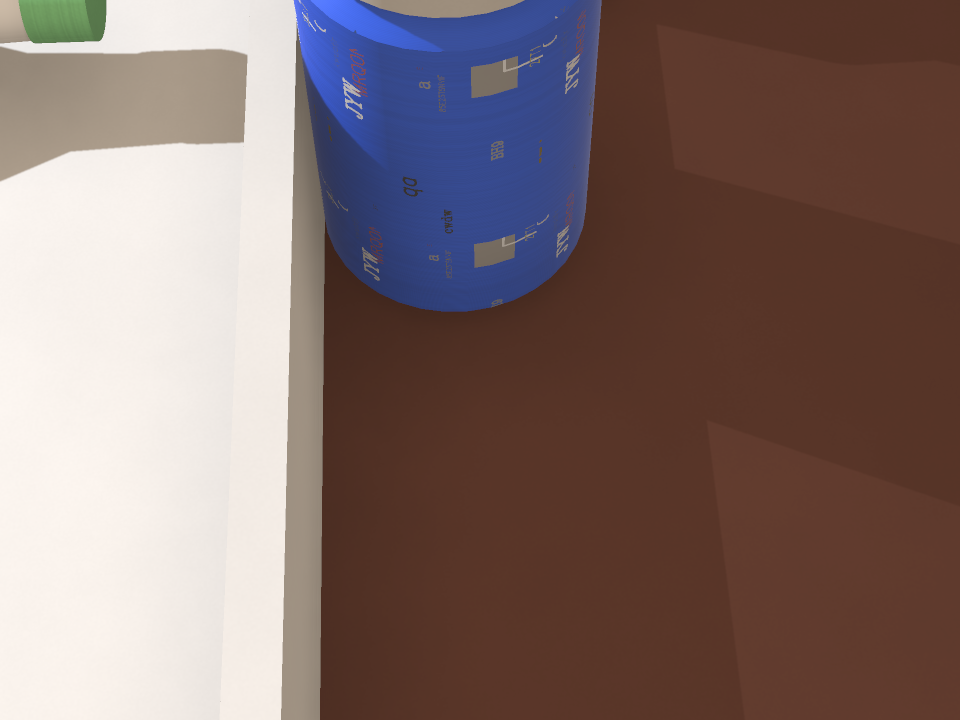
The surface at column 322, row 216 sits 44.1 cm from the camera.
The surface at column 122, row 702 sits 37.5 cm from the camera.
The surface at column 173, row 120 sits 46.3 cm from the camera.
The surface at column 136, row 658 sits 38.1 cm from the camera.
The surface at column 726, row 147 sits 46.0 cm from the camera.
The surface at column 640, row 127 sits 46.4 cm from the camera.
